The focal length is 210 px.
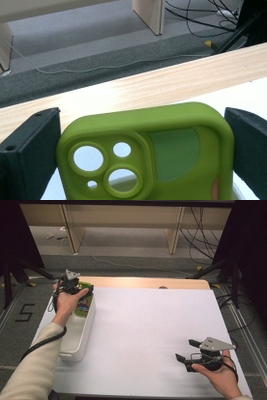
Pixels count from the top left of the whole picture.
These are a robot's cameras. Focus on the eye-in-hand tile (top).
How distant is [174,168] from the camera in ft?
0.282

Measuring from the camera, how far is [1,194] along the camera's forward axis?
2.45 inches

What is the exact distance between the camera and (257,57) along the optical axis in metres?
0.384

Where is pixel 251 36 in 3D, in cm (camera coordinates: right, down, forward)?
(73.9, -40.2, 136.0)

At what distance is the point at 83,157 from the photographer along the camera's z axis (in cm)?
23.3

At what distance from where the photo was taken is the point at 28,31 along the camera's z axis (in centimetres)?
185.8

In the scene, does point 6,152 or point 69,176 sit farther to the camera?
point 69,176

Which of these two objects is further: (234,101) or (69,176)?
(234,101)

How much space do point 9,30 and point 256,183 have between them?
208.2cm

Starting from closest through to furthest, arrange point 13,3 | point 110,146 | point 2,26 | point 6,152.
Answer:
1. point 6,152
2. point 110,146
3. point 13,3
4. point 2,26

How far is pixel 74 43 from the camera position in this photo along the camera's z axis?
1.672 m

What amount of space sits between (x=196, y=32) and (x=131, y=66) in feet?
2.123

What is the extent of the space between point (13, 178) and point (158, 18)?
167.0cm

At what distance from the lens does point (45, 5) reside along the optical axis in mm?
1292

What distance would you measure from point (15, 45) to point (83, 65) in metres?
0.715

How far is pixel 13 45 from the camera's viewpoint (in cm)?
170.9

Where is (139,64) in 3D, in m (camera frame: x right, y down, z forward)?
(0.040, -0.243, 1.441)
